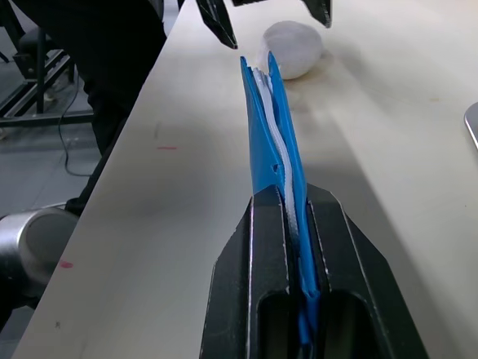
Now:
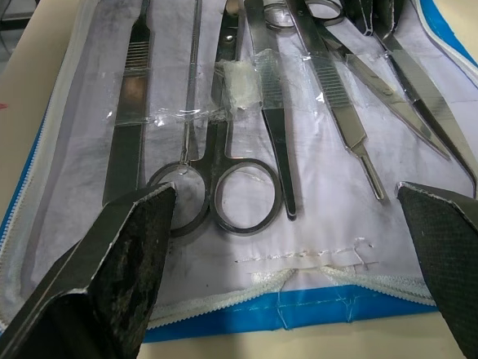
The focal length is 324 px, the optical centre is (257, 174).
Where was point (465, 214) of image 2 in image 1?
on the gripper
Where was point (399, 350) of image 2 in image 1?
out of view
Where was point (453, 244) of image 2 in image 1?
on the gripper
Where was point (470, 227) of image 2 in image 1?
on the gripper
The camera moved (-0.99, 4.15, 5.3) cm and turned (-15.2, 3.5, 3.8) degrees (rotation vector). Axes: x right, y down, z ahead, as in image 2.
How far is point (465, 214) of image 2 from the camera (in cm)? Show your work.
In image 1: it moves with the camera, so can't triangulate
Depth: about 6.8 cm
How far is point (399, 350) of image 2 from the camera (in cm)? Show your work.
In image 1: out of view, so can't triangulate
Depth: about 8.0 cm
